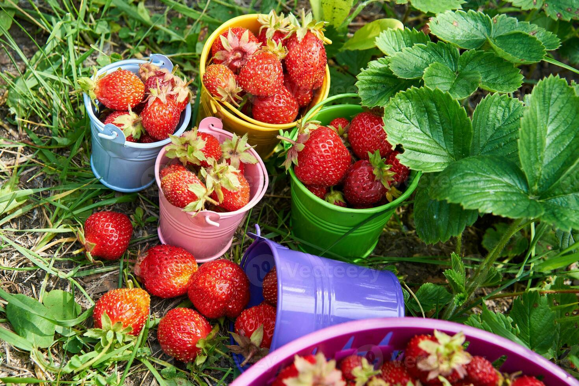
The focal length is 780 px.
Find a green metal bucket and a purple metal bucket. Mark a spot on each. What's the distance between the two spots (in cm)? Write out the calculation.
Green metal bucket: at (334, 219), depth ≈ 42.5 cm
Purple metal bucket: at (317, 290), depth ≈ 39.8 cm
Offset across the image ≈ 3.7 cm
Depth offset = 42.5 − 39.8 = 2.7 cm
Distance = √(offset across the image² + depth offset²) = √(3.7² + 2.7²) = 4.6 cm
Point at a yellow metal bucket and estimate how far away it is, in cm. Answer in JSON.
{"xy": [236, 116], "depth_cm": 43.8}
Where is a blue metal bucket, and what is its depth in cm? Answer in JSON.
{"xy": [121, 152], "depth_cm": 42.4}
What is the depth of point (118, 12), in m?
0.51
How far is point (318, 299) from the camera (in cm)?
39.5
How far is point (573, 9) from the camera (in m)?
0.47
